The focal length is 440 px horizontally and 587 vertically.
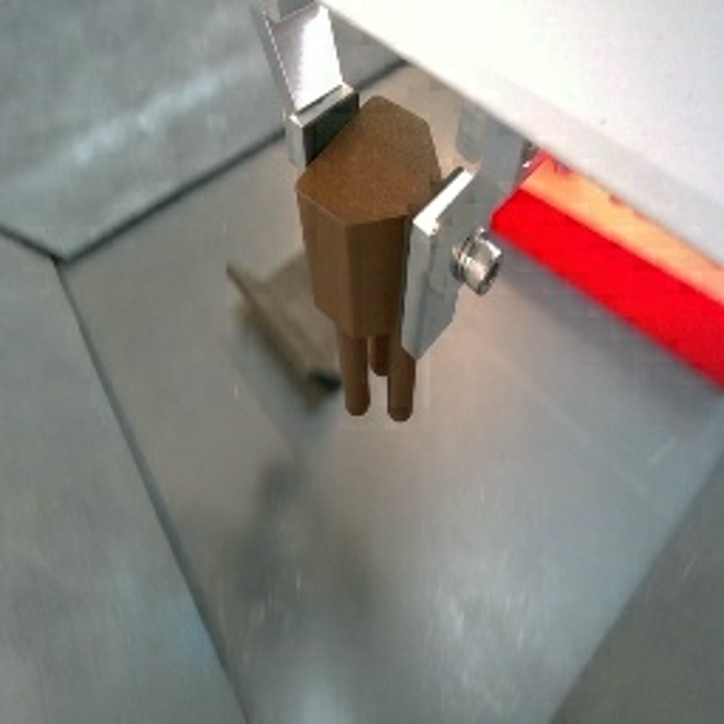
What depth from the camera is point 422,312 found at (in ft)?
0.391

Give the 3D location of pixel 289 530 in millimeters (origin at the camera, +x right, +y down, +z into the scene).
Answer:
(-42, 84, 291)

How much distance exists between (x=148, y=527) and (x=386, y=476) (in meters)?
0.157

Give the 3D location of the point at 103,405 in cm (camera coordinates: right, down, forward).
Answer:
(-19.3, 2.6, 33.8)

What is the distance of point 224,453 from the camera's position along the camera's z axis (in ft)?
1.066

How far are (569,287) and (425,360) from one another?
0.138 meters

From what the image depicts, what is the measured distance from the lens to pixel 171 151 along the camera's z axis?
496 mm

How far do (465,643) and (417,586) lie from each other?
0.115 ft

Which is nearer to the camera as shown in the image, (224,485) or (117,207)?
(224,485)

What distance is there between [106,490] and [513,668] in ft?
0.851

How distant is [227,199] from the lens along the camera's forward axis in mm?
489

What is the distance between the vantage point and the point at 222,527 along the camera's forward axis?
0.297m

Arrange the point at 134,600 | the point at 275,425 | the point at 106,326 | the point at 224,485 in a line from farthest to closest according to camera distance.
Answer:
1. the point at 106,326
2. the point at 275,425
3. the point at 224,485
4. the point at 134,600

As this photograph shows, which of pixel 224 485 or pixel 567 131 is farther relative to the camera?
pixel 224 485

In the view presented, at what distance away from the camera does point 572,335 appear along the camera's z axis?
0.350 meters

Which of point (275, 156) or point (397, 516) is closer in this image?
point (397, 516)

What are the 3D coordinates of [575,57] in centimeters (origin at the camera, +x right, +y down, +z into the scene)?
(3.2, -3.3, 6.3)

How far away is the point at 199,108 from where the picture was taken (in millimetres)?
509

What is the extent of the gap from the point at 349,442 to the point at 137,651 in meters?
0.160

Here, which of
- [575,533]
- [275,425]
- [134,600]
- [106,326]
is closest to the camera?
[134,600]

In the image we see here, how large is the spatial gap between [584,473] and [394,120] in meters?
0.239

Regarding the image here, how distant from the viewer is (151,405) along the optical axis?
13.92 inches

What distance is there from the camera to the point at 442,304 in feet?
0.394
